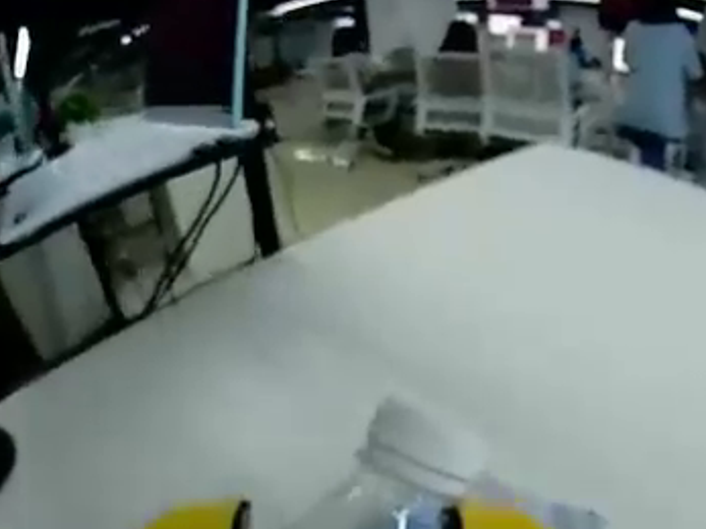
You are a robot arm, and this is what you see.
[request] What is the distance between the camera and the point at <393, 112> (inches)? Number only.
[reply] 130.2
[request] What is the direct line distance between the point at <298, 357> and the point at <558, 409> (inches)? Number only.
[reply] 7.7
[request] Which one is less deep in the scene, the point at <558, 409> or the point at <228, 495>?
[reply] point at <228, 495>
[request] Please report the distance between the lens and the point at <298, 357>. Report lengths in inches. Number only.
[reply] 12.9
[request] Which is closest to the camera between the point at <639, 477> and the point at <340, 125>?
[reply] point at <639, 477>
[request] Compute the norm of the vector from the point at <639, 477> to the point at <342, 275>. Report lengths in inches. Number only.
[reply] 12.6
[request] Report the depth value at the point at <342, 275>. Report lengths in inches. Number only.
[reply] 17.0
